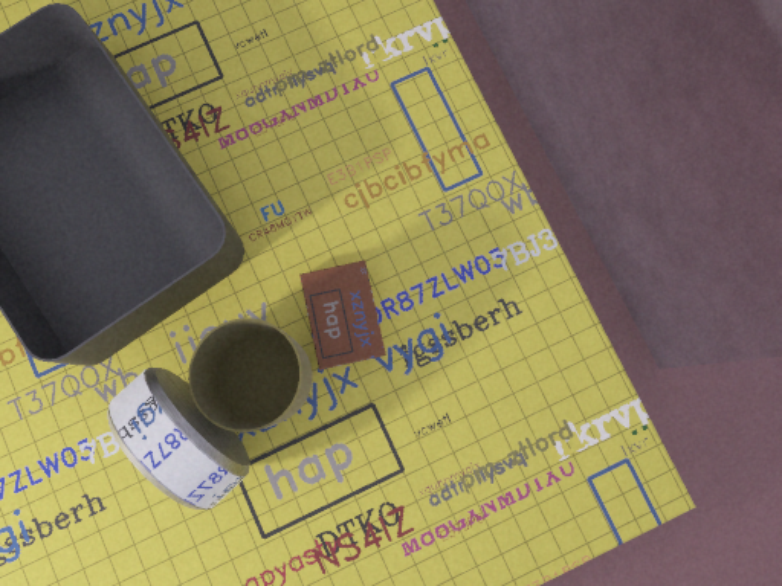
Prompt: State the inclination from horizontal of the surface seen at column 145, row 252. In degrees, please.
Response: 0°.

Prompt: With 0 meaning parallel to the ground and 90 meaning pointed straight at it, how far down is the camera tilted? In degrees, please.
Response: 81°.

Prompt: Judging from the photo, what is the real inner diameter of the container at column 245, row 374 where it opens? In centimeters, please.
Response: 6 centimetres.

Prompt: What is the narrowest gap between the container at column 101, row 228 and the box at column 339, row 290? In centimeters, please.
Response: 4 centimetres.

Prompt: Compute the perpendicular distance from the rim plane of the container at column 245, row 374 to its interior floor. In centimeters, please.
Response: 6 centimetres.

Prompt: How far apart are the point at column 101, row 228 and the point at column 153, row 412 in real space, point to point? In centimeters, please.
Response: 16 centimetres.

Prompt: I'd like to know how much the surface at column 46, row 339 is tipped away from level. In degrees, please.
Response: 90°.

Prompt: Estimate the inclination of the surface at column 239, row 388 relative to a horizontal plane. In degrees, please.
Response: 0°.

